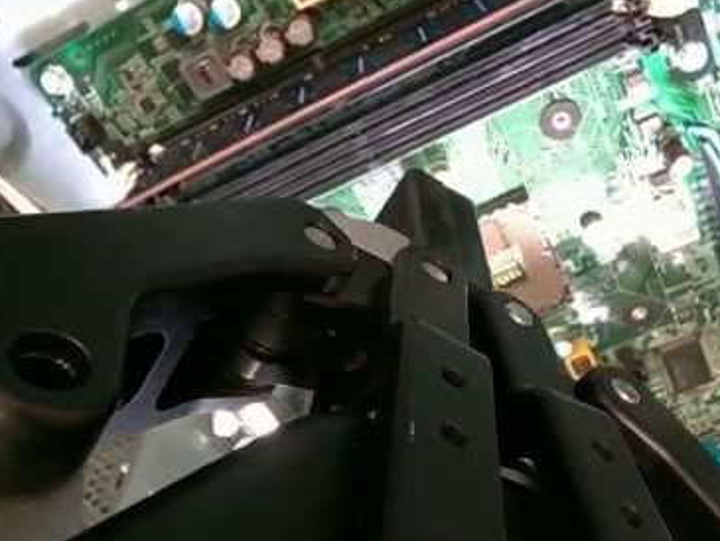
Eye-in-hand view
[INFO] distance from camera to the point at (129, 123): 22 cm
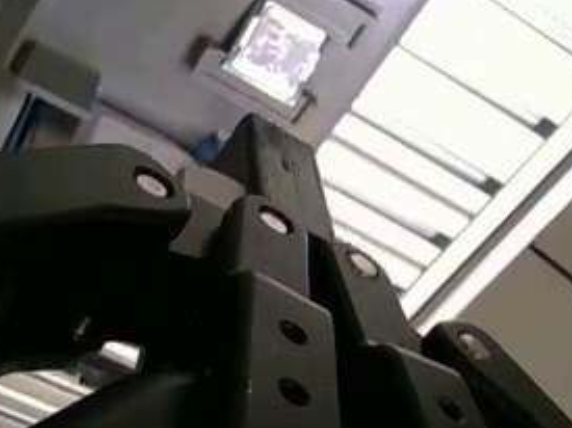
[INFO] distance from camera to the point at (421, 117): 40 cm
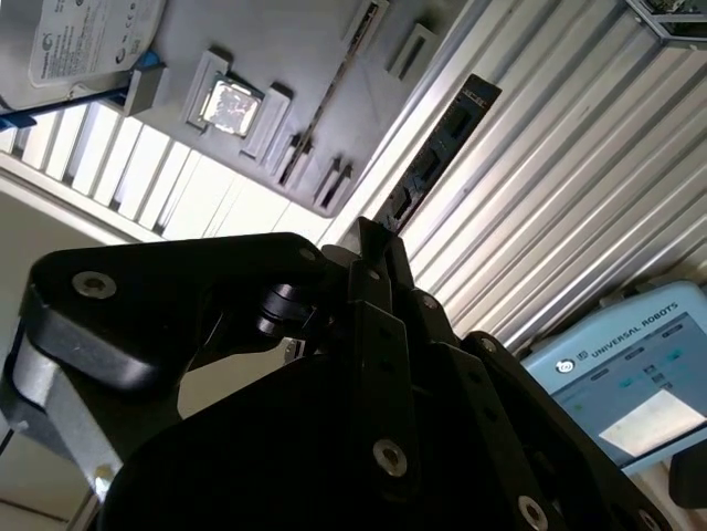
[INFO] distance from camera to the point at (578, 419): 44 cm
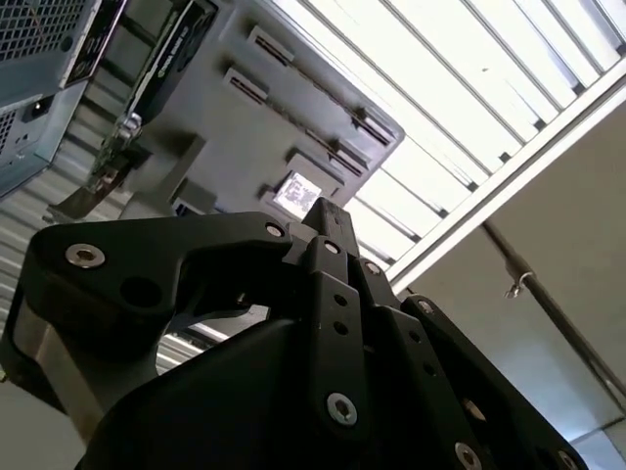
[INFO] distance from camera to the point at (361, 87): 33 cm
